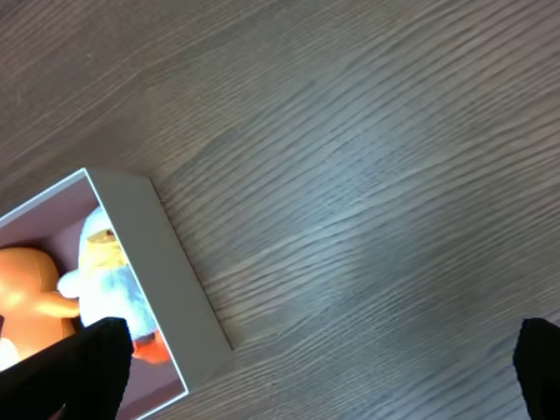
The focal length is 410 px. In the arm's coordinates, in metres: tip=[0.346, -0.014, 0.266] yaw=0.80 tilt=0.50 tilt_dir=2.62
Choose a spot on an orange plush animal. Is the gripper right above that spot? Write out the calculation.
Orange plush animal: pixel (10, 286)
Where the gripper would land: (359, 248)
Gap right in the image ≈ -0.308 m
Gap up in the image ≈ -0.034 m
Image right, in the arm's axes = (cos(yaw), sin(yaw)) = (cos(0.80), sin(0.80)) = (0.697, 0.717)
Image up, in the arm's axes = (-sin(yaw), cos(yaw)) = (-0.717, 0.697)
Move = gap right · image right + gap up · image up = -0.308 · (0.697, 0.717) + (-0.034) · (-0.717, 0.697) = (-0.190, -0.245) m
Target = tip + move = (0.346, -0.014) + (-0.190, -0.245) = (0.156, -0.259) m
Length of the move = √((-0.190)² + (-0.245)²) = 0.310 m
Lined up (within 0.02 m)? 0.310 ≥ 0.02, so no
